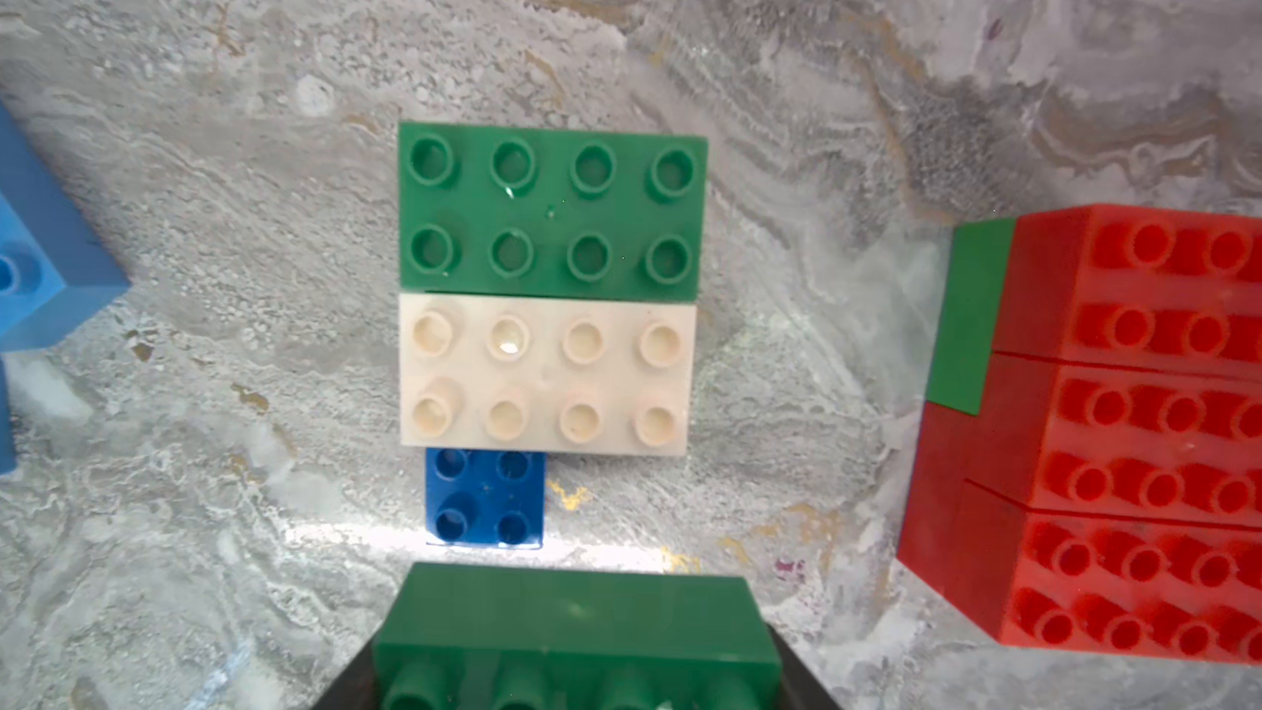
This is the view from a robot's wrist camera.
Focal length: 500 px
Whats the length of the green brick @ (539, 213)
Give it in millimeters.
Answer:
62 millimeters
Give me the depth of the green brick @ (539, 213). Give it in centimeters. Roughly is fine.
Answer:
10 centimeters
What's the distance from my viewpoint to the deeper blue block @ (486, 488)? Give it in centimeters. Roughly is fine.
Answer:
13 centimeters
